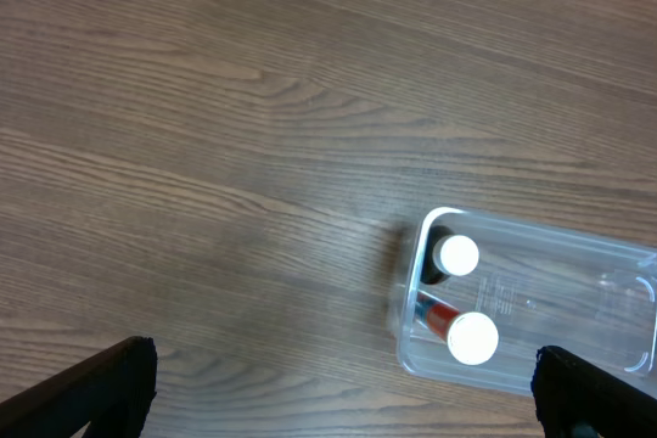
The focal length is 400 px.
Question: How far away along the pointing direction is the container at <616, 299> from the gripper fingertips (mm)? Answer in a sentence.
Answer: To be level with the container at <616, 299>, the gripper must still advance 273 mm.

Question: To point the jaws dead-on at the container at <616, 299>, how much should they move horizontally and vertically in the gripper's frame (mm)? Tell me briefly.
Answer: You'd move 296 mm right and 192 mm down.

